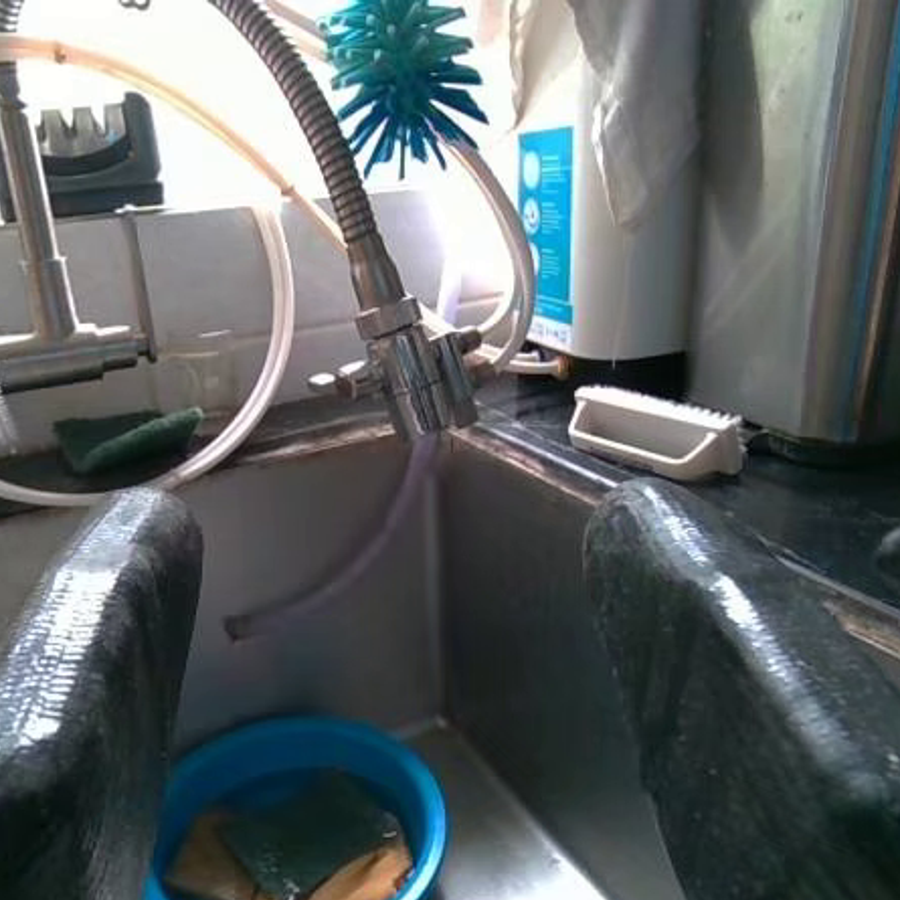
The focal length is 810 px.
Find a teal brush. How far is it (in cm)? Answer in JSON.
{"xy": [403, 69], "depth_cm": 29.0}
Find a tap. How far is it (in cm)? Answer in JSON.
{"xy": [403, 375], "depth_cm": 29.2}
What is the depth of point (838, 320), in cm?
32.2
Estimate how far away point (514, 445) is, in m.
0.397
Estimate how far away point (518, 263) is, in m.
0.337
